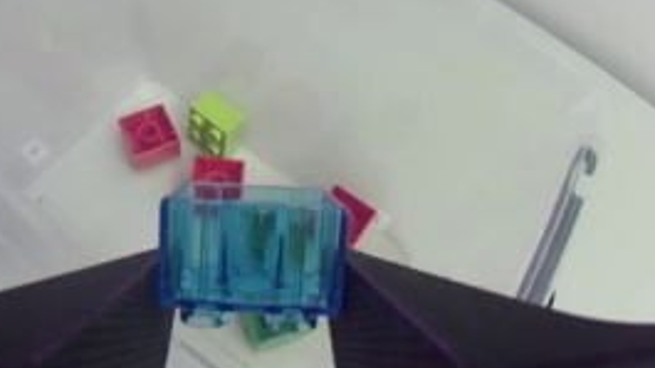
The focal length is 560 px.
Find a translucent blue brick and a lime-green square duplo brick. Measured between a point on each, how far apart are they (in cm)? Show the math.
Translucent blue brick: pixel (255, 243), depth: about 9.3 cm
Lime-green square duplo brick: pixel (216, 119), depth: about 35.1 cm
Gap across the image: about 3.1 cm
Depth gap = 35.1 - 9.3 = 25.8 cm
Straight-line distance = sqrt(gap across the image^2 + depth gap^2) = sqrt(3.1^2 + 25.8^2) = 26.0 cm
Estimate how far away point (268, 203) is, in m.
0.096
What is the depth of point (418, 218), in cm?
31.9
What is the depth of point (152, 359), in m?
0.086
